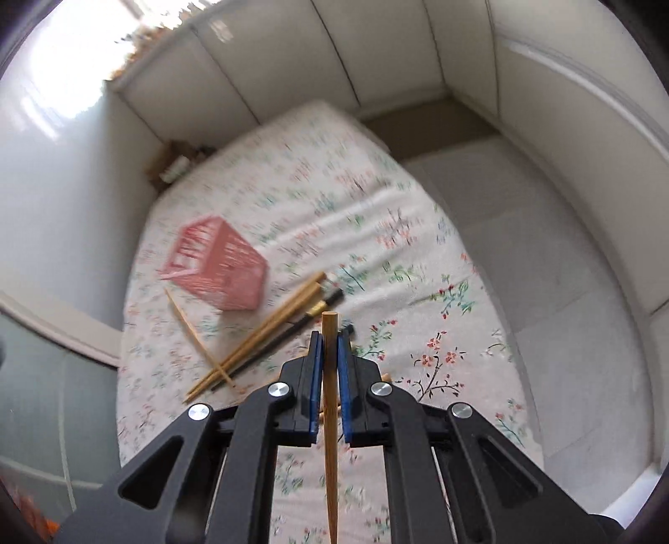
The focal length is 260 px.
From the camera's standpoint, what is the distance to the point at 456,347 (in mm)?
194

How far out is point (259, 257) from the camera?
1.013 ft

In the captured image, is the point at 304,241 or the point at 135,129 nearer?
the point at 304,241

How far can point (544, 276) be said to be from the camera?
1.448ft

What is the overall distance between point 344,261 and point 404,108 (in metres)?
1.011

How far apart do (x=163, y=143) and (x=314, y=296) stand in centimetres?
106.8

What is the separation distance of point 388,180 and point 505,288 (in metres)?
0.376

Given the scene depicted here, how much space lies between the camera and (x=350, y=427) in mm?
67

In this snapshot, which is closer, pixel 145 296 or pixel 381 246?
pixel 381 246

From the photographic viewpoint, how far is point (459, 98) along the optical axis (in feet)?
2.550

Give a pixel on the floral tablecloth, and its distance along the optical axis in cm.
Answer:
[419,260], 24.7 cm

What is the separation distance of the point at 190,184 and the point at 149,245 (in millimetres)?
188

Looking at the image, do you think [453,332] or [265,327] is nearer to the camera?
[453,332]

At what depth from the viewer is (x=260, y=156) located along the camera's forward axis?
18.86 inches

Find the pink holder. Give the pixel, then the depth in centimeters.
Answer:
[218, 268], 25.0 centimeters

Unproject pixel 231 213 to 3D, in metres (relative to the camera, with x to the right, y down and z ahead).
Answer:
(-0.173, -0.112, 0.421)

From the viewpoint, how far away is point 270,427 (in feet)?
0.203

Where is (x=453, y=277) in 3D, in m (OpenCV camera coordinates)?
(0.116, 0.001, 0.223)

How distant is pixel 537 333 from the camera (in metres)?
0.402
